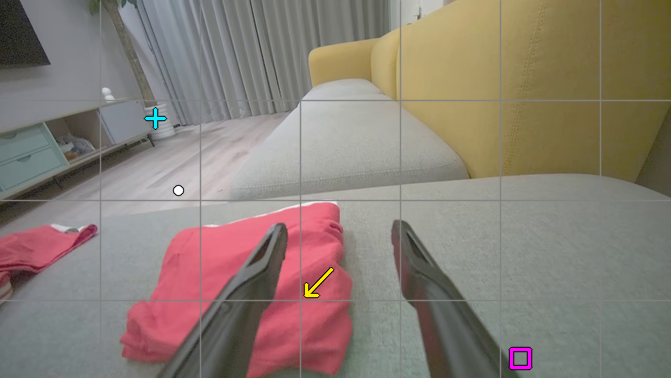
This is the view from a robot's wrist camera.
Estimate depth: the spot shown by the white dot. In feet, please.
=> 5.0 ft
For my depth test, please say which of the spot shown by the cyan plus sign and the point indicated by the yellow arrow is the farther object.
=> the spot shown by the cyan plus sign
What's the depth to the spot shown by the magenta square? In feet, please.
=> 0.5 ft
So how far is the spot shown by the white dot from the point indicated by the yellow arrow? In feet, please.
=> 5.4 ft
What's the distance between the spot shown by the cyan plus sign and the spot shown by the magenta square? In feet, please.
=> 11.6 ft
